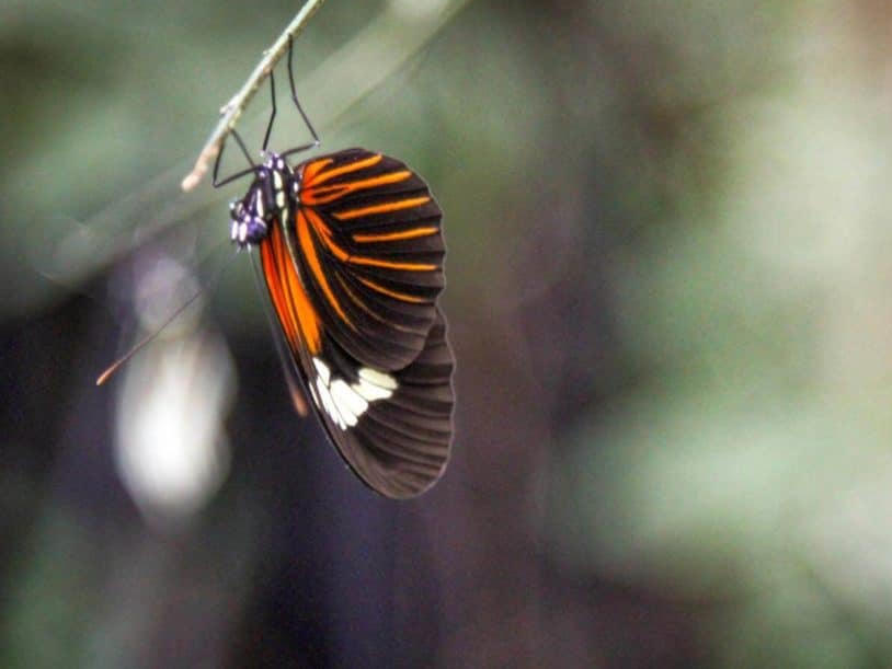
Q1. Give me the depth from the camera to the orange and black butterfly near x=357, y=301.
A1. 0.228 m.

